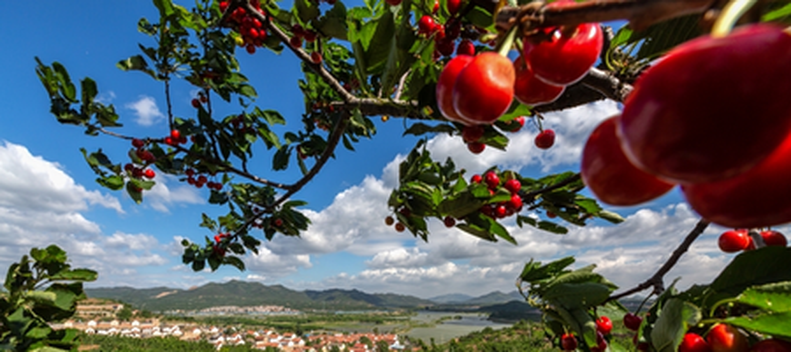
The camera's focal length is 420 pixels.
Going straight from the red cherry near 616,171 to the cherry tree branch near 667,264 covers 10.4in.
A ruler laid along the cherry cluster near 746,240 would read about 1.7in.
Of the cherry tree branch near 667,264 and the red cherry near 616,171, the camera is farther from the cherry tree branch.
